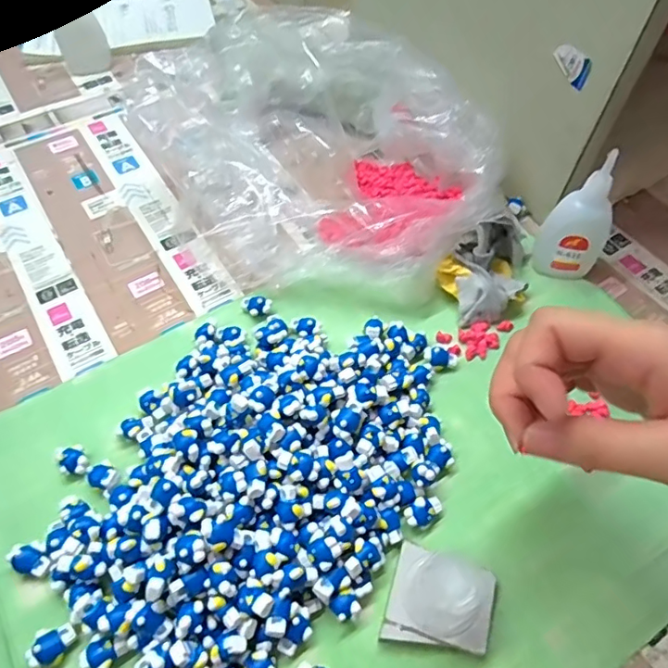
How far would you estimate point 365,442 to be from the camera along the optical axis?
0.960 feet

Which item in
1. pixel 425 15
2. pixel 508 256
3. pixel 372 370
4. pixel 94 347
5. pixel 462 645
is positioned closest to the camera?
pixel 462 645

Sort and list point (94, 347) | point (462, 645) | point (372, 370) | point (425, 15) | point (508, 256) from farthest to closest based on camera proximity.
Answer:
point (425, 15) > point (508, 256) > point (94, 347) > point (372, 370) > point (462, 645)

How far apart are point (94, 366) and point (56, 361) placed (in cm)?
2.6

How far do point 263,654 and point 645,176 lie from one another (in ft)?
1.478

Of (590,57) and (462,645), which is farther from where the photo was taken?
(590,57)

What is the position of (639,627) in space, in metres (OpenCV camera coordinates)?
(0.154, 0.148, 0.259)

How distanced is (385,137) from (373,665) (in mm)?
387

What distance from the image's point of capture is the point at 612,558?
0.275 metres

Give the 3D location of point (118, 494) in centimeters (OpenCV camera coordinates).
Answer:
(-11.9, 8.8, 28.7)

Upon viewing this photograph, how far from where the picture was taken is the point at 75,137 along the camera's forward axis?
1.574ft

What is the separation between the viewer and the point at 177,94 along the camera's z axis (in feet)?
1.240

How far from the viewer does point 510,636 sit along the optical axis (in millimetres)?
256

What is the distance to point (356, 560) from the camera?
26.0cm

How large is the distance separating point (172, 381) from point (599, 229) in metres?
0.306

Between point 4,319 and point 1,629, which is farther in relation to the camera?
point 4,319

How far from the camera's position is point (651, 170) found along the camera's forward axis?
0.439 m

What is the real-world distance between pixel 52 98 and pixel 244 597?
49.8 cm

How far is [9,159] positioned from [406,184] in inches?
13.50

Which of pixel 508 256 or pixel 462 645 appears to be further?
pixel 508 256

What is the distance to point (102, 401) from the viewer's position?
329mm

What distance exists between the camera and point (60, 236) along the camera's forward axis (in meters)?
0.411

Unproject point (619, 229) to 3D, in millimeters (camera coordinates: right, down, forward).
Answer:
(230, -84, 422)
